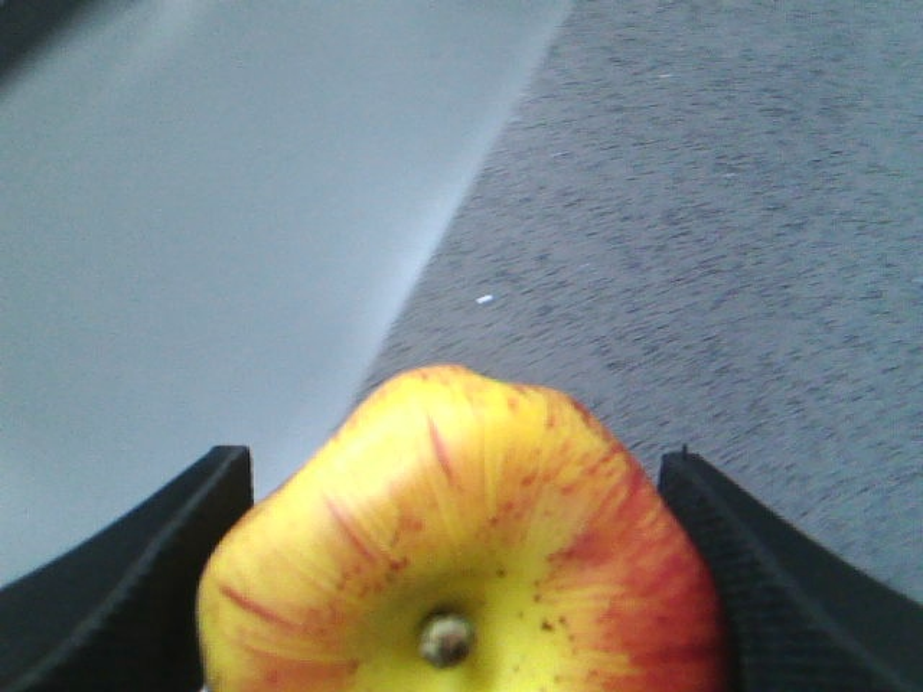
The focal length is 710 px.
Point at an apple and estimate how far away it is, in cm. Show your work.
Pixel: (476, 541)
Edge pixels: (232, 528), (681, 528)
Size in the image = 681 - 232 = 449 px
True size ≈ 5.8 cm
Depth = focal length * true size / size in the image = 710 * 5.8 / 449 = 9.2 cm
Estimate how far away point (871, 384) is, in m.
0.34
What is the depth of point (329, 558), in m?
0.08
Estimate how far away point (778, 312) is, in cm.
35.2
